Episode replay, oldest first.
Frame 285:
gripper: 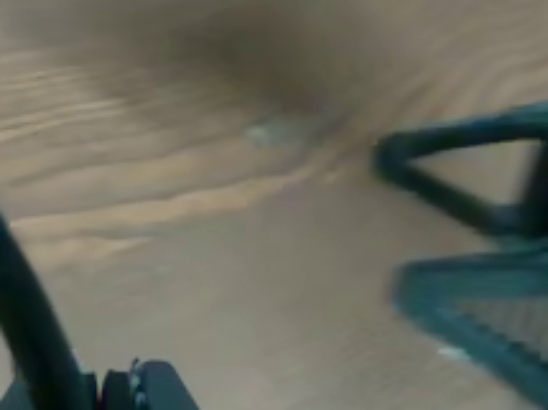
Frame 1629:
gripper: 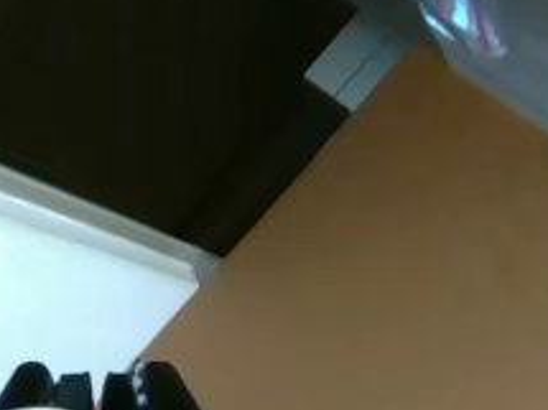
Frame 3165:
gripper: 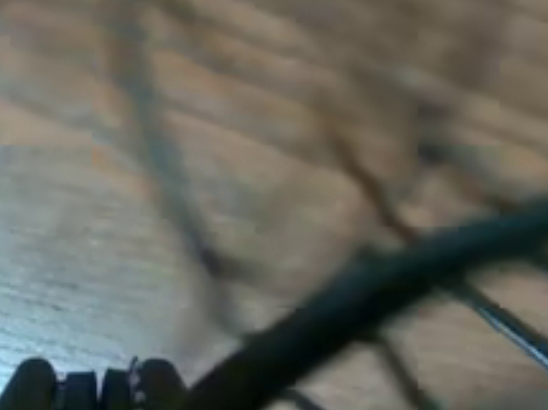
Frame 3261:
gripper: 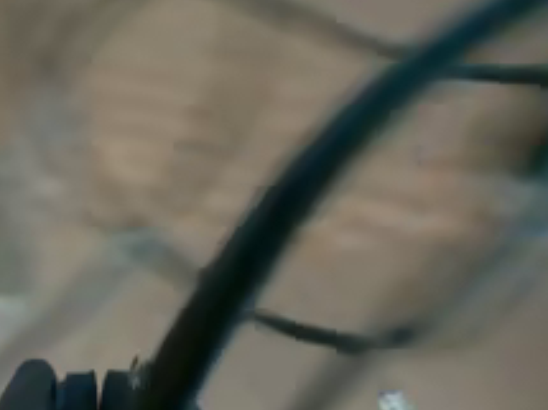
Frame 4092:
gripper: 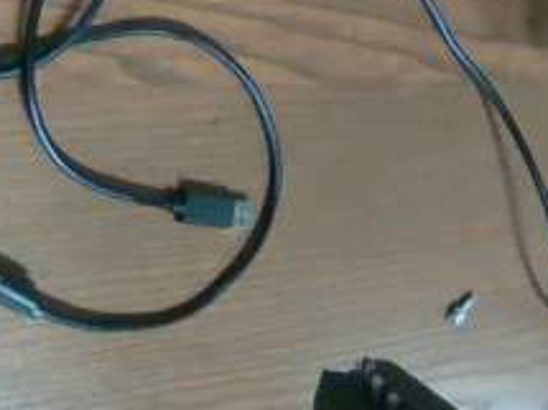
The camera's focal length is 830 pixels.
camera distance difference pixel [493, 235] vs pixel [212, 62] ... 5.4 inches
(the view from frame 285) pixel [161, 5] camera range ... 21.2 inches
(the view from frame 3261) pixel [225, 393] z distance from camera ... 16.4 inches
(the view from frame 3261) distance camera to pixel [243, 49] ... 17.2 inches
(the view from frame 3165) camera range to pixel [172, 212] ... 9.1 inches
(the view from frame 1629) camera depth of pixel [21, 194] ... 30.4 inches
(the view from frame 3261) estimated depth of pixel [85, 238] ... 14.8 inches
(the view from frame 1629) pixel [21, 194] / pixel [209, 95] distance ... 12.5 inches
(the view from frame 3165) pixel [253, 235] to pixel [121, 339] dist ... 1.9 inches
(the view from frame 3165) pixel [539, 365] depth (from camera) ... 10.9 inches
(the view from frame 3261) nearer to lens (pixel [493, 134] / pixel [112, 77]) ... pixel [112, 77]
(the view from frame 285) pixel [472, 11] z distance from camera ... 29.1 inches
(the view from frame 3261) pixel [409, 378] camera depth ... 19.1 inches
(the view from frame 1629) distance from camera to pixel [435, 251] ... 40.3 inches
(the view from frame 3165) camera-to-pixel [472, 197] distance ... 10.2 inches
